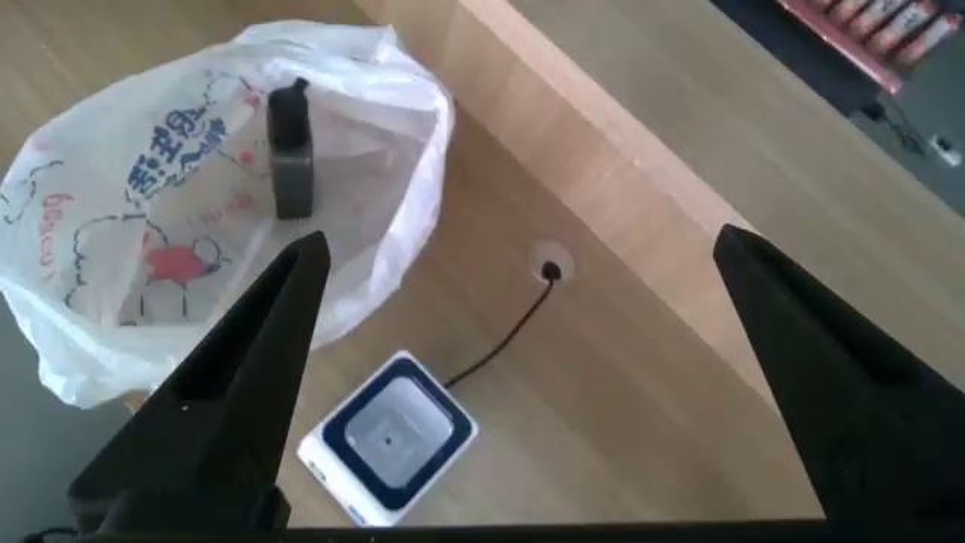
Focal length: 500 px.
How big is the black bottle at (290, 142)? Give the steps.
True span ≈ 12.2 cm
Edge pixels: (286, 87), (296, 218)
Apparent span = √((296 - 286)² + (218 - 87)²) = 131 px
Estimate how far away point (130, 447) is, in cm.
6.7
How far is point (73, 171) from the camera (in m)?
0.34
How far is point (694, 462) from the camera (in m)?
0.52
